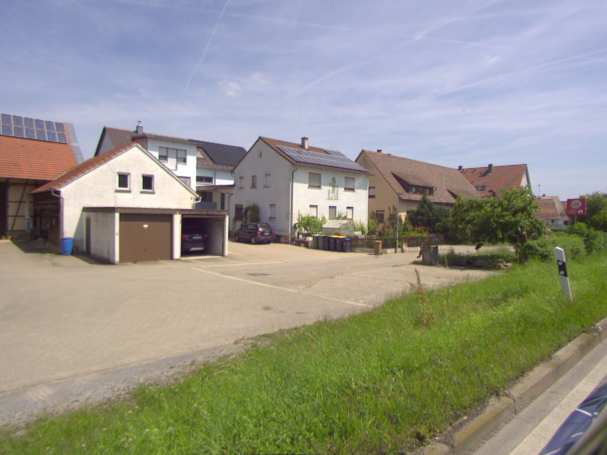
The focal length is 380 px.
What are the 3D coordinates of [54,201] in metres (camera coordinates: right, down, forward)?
(-14.54, -1.49, 21.33)

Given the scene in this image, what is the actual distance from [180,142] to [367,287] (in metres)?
30.5

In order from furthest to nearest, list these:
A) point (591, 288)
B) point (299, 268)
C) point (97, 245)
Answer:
1. point (97, 245)
2. point (299, 268)
3. point (591, 288)

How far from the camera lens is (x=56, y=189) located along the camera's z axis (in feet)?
65.4

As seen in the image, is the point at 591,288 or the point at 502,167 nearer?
the point at 591,288

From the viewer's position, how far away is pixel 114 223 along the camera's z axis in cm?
1653

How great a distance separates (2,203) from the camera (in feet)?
90.8

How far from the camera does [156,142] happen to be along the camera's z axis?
115 ft

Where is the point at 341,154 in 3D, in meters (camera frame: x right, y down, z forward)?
(4.03, -7.45, 40.04)

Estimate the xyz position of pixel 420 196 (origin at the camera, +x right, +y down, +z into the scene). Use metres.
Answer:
(13.84, -3.58, 45.36)

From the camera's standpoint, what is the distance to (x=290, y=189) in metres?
31.6

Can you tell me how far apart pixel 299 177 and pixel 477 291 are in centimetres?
2385

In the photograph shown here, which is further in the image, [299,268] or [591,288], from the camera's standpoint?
[299,268]

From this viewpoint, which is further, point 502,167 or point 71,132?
point 502,167

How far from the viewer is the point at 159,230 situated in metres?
18.1

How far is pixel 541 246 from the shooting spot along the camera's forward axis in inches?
637

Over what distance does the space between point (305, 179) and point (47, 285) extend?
77.9ft

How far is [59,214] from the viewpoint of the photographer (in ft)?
66.1

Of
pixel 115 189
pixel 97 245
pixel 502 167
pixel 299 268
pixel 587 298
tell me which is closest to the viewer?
pixel 587 298

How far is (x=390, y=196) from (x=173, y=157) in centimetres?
2410

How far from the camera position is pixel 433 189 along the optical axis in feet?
157

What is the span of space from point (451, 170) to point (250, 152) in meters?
37.0

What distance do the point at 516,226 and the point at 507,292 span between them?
9.55 metres
